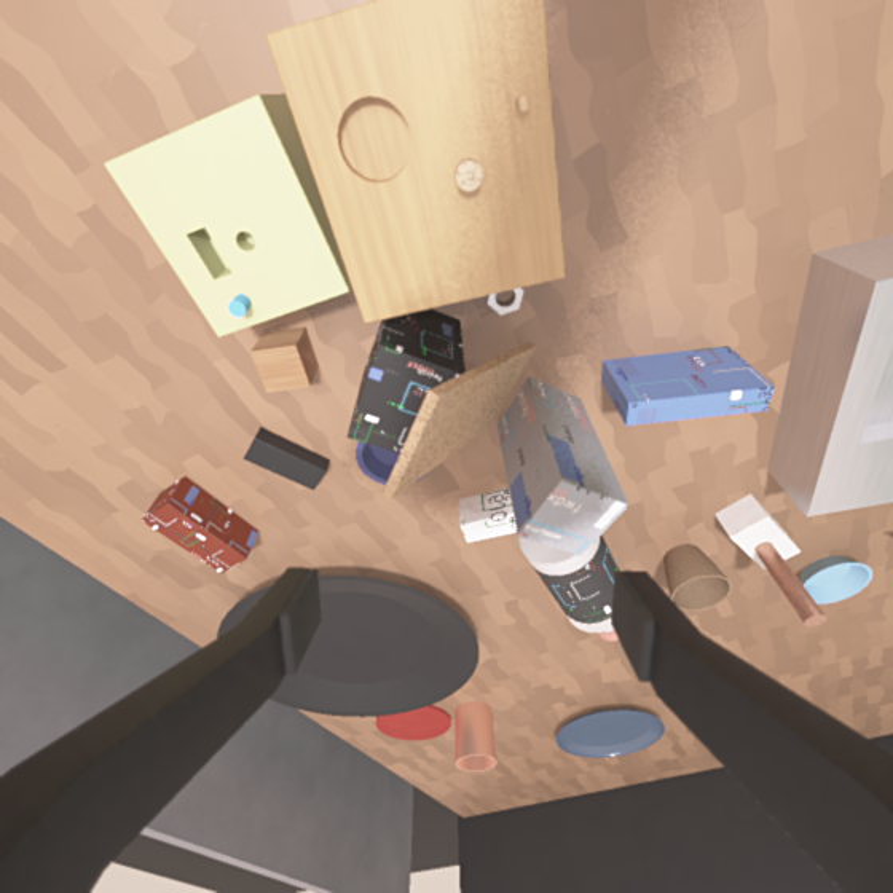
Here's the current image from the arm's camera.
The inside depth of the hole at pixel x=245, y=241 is 12 millimetres.
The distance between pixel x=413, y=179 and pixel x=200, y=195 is 100 millimetres.
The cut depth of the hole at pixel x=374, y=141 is 7 millimetres.
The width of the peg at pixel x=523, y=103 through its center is 4 millimetres.
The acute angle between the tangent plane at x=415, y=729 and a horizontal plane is 0°.
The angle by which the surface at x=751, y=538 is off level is 3°.
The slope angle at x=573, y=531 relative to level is 0°.
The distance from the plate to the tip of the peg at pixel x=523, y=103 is 7 millimetres.
